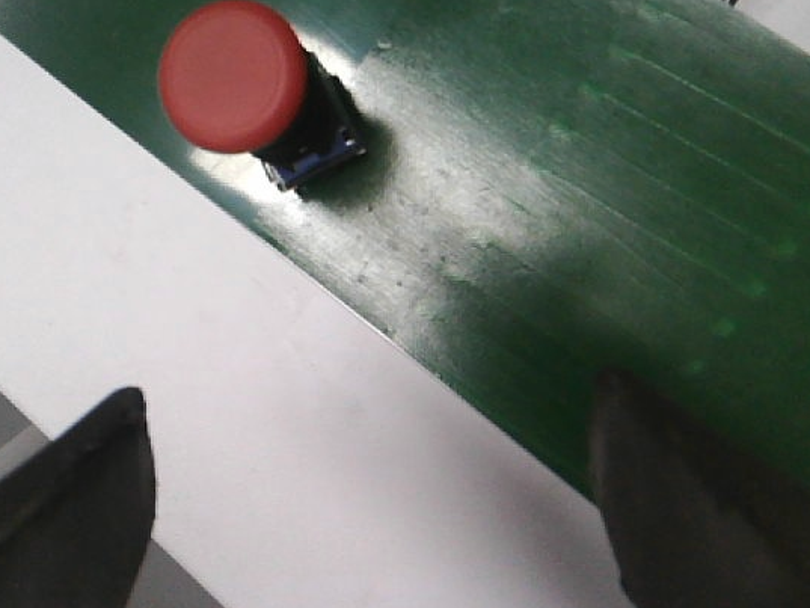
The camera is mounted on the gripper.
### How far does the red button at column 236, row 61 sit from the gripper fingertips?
8.2 cm

